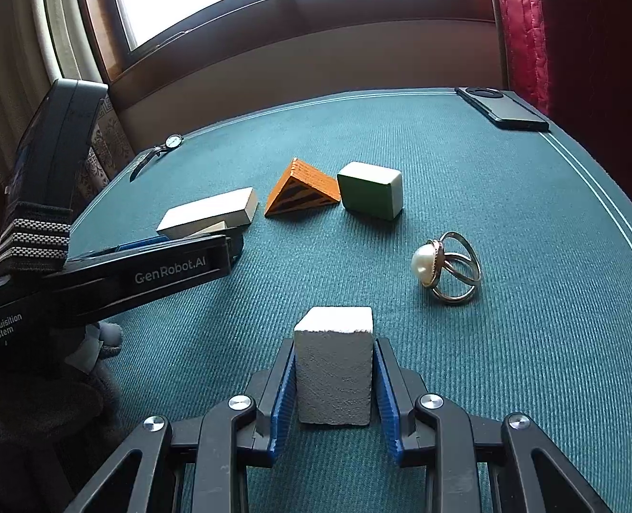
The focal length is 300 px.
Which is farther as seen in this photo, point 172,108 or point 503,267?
point 172,108

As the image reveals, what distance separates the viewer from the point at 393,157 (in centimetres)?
24.9

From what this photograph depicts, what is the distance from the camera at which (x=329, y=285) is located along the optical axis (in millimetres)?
164

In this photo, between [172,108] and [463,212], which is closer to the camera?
[463,212]

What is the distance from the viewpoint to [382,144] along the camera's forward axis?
27.3 cm

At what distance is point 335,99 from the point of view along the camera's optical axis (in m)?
0.429

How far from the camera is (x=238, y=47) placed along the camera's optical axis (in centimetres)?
54.5

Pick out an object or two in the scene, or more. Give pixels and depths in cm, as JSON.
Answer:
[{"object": "white block", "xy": [334, 364], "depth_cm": 10.5}]

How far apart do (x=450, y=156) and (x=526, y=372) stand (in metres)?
0.198

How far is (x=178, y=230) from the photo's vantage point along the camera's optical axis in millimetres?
230

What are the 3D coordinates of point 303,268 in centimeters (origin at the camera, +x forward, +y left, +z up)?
(17.7, 0.8, -0.7)

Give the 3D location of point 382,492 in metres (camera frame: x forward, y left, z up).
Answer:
(0.084, -0.024, -0.090)

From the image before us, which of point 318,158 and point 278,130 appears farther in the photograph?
point 278,130

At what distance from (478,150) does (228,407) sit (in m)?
0.279

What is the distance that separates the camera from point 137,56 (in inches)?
25.04

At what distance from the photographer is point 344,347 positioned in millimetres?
104

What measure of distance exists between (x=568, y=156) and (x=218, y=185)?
0.369 m

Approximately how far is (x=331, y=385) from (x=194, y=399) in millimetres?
79
